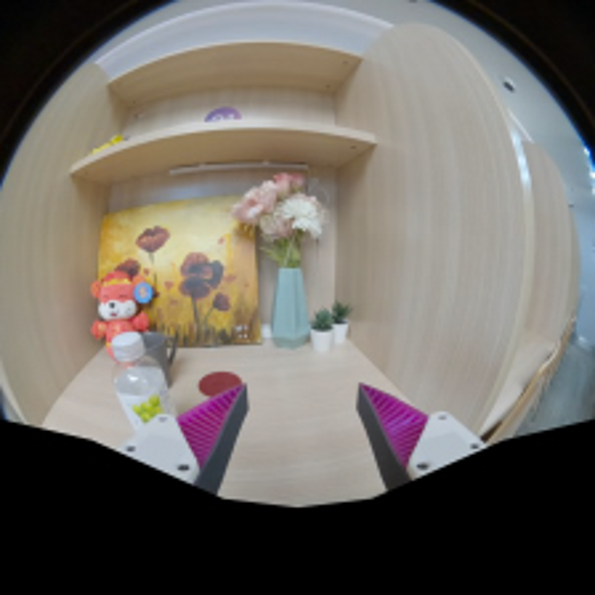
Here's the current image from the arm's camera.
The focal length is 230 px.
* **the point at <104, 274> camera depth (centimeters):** 49.6
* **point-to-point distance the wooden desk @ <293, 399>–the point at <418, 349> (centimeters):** 23.5
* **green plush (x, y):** Green plush not found.
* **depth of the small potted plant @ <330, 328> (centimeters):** 56.7
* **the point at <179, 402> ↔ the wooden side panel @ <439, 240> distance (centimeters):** 50.5
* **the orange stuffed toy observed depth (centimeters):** 42.4
